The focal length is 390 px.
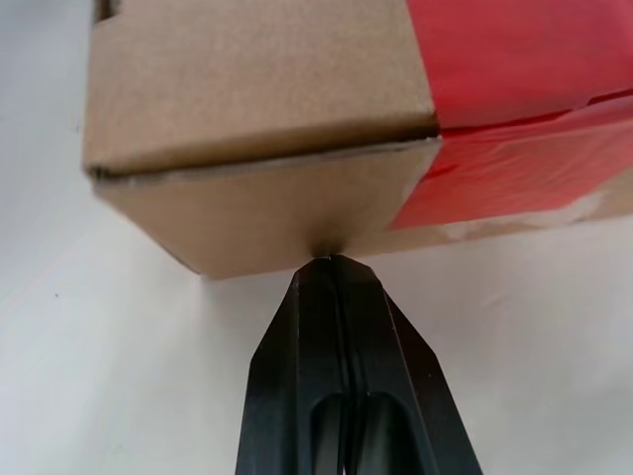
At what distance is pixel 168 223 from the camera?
6.4 cm

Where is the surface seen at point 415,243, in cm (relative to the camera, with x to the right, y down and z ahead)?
(2.4, 0.2, 9.6)

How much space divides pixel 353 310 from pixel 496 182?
3.4cm

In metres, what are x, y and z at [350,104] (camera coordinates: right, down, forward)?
(0.005, -0.018, 0.054)

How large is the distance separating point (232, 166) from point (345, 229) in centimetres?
3.2

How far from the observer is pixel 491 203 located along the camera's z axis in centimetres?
8.0

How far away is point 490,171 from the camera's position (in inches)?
2.59

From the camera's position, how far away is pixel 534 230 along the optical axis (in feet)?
0.355

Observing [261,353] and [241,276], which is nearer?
[261,353]

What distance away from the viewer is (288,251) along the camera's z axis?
3.53 inches

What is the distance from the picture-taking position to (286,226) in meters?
0.073

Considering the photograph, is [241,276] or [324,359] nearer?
[324,359]

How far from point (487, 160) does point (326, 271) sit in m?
0.035

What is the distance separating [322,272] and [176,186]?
0.033 metres

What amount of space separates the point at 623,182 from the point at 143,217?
9.6cm

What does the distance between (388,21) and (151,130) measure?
0.038m

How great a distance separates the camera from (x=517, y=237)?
10.9 centimetres

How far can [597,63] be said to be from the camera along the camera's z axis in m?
0.061

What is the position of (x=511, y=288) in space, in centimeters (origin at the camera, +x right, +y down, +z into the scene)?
(5.1, 1.3, 10.4)

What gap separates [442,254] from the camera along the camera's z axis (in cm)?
10.5
